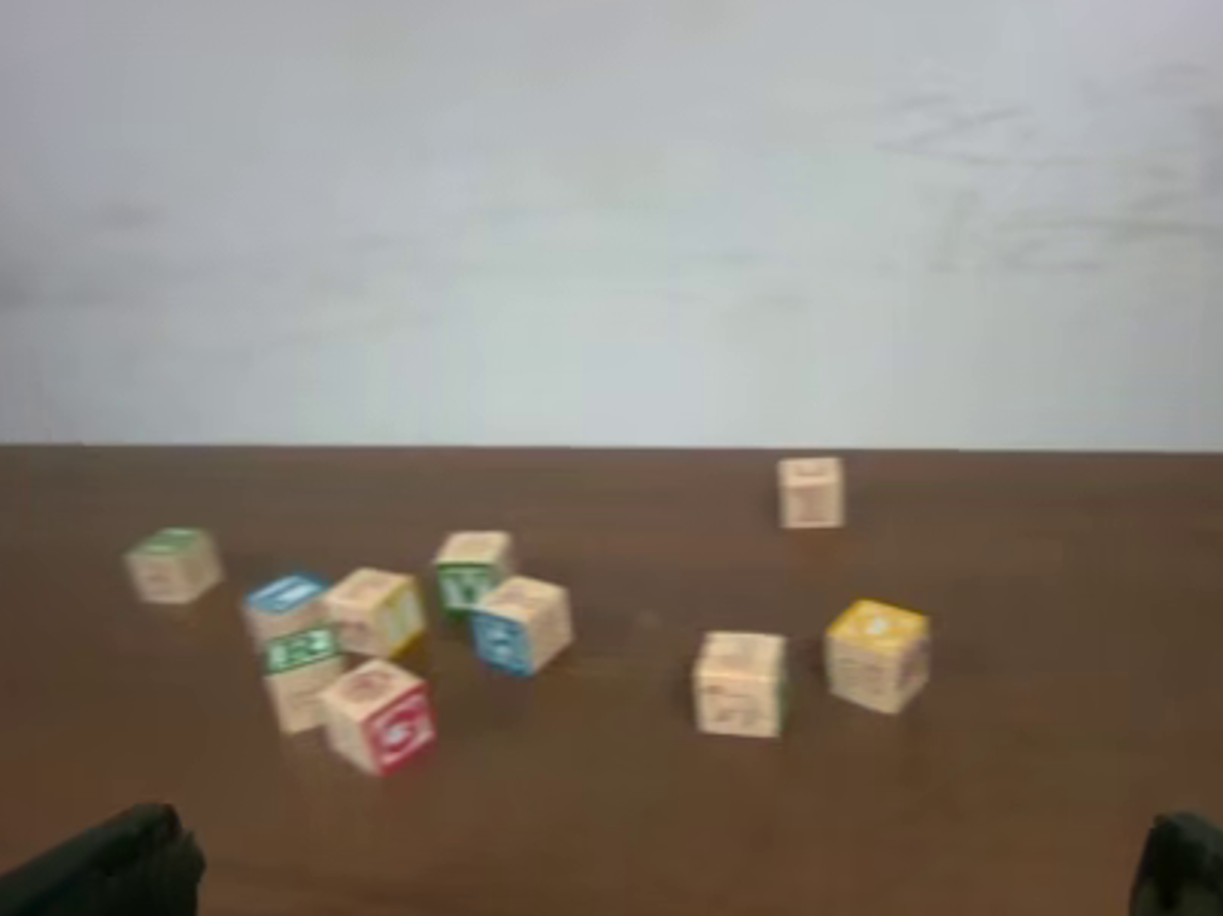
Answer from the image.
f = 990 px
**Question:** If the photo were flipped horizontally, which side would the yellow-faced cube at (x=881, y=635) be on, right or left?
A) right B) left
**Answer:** B

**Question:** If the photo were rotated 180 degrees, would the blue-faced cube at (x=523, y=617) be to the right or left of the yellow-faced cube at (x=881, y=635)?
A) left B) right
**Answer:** B

